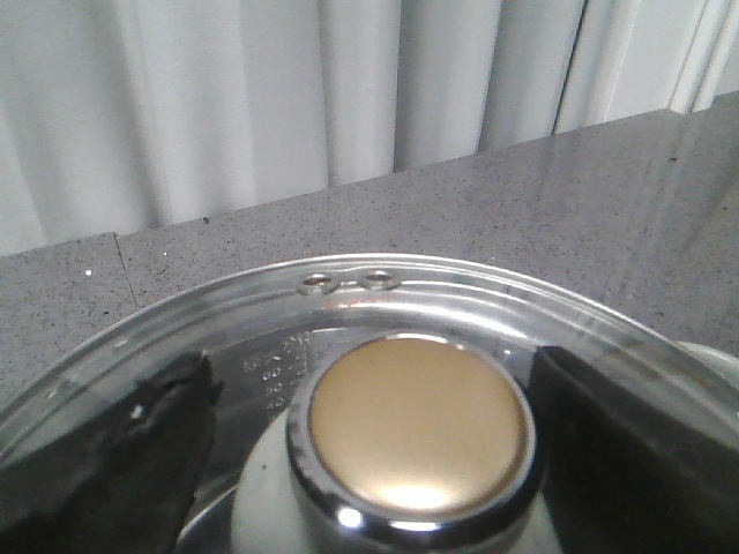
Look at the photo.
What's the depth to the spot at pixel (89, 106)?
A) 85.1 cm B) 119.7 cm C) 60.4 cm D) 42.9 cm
D

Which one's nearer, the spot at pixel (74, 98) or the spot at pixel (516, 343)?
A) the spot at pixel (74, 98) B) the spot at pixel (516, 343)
B

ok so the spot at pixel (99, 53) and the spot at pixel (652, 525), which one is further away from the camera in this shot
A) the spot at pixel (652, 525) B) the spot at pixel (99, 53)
B

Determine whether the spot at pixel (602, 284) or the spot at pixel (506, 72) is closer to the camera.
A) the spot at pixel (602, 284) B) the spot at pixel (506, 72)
A

